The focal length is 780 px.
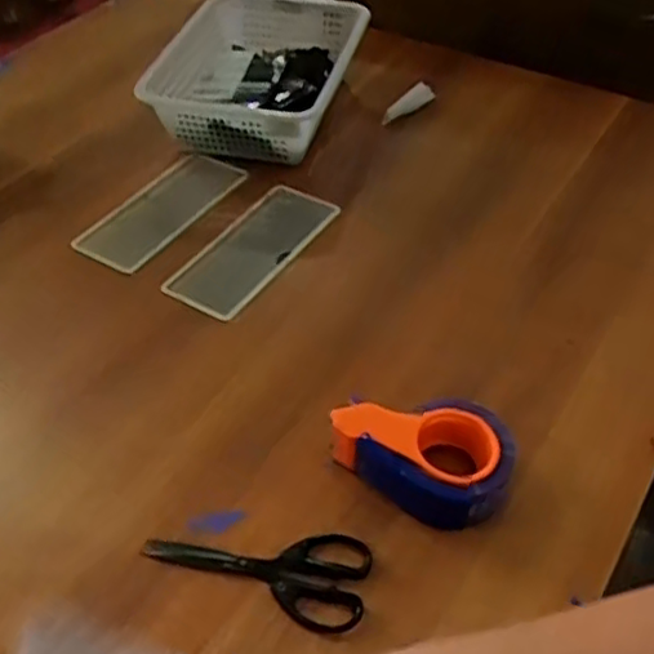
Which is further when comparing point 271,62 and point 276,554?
point 271,62

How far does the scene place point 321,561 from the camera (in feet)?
2.22

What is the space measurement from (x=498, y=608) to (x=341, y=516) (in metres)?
0.16

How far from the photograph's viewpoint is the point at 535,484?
0.74m

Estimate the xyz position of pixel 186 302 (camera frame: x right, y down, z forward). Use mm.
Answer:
(-166, -29, 923)

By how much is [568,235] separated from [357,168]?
0.59 m

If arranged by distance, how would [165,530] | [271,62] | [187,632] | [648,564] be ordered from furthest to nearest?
1. [648,564]
2. [271,62]
3. [165,530]
4. [187,632]

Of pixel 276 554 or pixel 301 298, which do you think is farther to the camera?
pixel 301 298

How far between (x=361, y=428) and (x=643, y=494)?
28.1 centimetres

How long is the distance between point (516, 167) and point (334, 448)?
709 mm

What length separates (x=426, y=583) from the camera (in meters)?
0.68

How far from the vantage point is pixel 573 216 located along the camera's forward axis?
139.6cm

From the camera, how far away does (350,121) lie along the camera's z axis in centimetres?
114.6

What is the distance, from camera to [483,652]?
0.34 m

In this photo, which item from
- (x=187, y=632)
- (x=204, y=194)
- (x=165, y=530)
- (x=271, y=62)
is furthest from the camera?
(x=271, y=62)

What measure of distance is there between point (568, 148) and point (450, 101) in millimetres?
192

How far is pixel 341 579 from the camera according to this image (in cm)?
66.7

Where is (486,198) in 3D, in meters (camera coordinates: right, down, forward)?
(0.270, -0.218, 1.330)

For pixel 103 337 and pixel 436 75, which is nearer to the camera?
pixel 103 337

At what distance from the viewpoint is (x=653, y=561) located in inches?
60.18

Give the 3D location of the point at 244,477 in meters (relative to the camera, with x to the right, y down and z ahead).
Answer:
(-0.081, 0.147, 0.761)

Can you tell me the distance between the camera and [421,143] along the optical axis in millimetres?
1259

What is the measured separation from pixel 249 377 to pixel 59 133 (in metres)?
0.60
